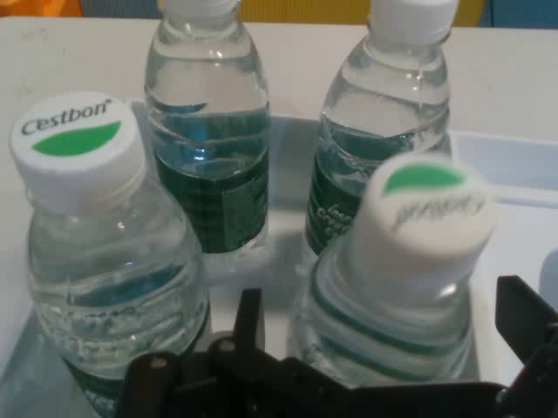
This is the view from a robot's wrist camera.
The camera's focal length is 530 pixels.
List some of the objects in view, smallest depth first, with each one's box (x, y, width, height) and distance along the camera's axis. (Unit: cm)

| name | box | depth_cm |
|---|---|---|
| clear plastic water bottle | [11, 92, 198, 325] | 15.7 |
| clear plastic water bottle | [289, 154, 208, 233] | 16.0 |
| clear plastic water bottle | [302, 0, 156, 268] | 22.2 |
| clear plastic water bottle | [145, 0, 125, 282] | 22.9 |
| white plastic tray | [0, 117, 558, 301] | 28.2 |

